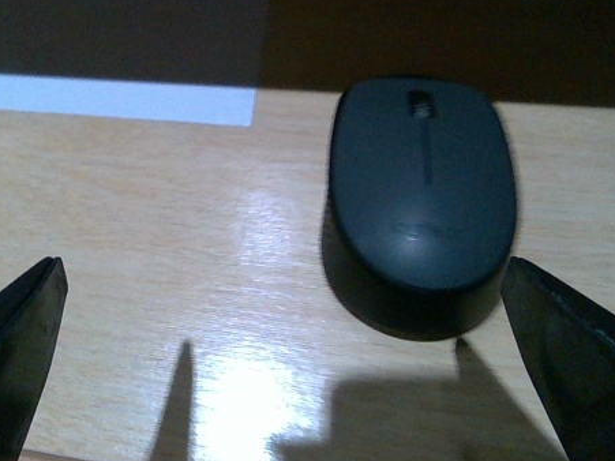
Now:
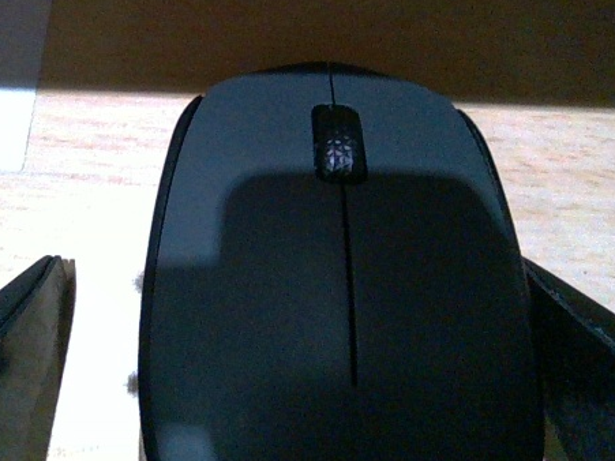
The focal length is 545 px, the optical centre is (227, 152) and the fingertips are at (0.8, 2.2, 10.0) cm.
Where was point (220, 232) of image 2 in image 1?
[364, 139]
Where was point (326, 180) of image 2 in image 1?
[416, 119]
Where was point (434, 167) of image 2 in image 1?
[470, 116]
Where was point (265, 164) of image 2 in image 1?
[385, 112]
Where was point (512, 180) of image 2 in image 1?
[521, 141]
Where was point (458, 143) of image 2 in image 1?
[484, 108]
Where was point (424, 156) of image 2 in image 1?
[465, 111]
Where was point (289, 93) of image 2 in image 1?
[396, 85]
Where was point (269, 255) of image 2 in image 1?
[389, 147]
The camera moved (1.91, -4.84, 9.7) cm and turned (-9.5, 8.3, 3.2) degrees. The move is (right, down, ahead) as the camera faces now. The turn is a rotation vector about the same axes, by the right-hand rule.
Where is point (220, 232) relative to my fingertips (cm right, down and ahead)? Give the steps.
In image 1: (364, 139)
Lens distortion: small
Corrected for the turn = (364, 139) rotated by (9.5, -8.3, -3.2) degrees = (281, 43)
Parallax in y = 43 - 232 = -189 px
Pixels from centre = 43 - 152 = -109 px
Depth = (focal length * move down - pixels from centre * move ahead) / parallax = (545 * (-4.84) - (-109) * 9.7) / (-189) = (-2637.8 - (-1057.3)) / (-189) = -1580.5 / (-189) = 8.4 cm
Right of the camera = (x - centre x) * depth / focal length = (220 - 227) * 8.4 / 545 = -0.1 cm
Down from the camera = (y - centre y) * depth / focal length = (232 - 152) * 8.4 / 545 = 1.2 cm
Offset = (right, down, depth) - fingertips = (-0.1, 1.2, 8.4) - (0.8, 2.2, 10.0) = (-0.9, -1.0, -1.6) cm
Would closing now pinch that exact spot? maybe
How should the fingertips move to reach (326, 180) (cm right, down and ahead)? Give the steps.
In image 1: (416, 119)
Lens distortion: small
Corrected for the turn = (416, 119) rotated by (9.5, -8.3, -3.2) degrees = (330, 21)
Parallax in y = 21 - 180 = -159 px
Pixels from centre = 21 - 152 = -131 px
Depth = (focal length * move down - pixels from centre * move ahead) / parallax = (545 * (-4.84) - (-131) * 9.7) / (-159) = (-2637.8 - (-1270.7)) / (-159) = -1367.1 / (-159) = 8.6 cm
Right of the camera = (x - centre x) * depth / focal length = (326 - 227) * 8.6 / 545 = 1.6 cm
Down from the camera = (y - centre y) * depth / focal length = (180 - 152) * 8.6 / 545 = 0.4 cm
Offset = (right, down, depth) - fingertips = (1.6, 0.4, 8.6) - (0.8, 2.2, 10.0) = (0.8, -1.8, -1.4) cm
Would closing now pinch that exact spot? no
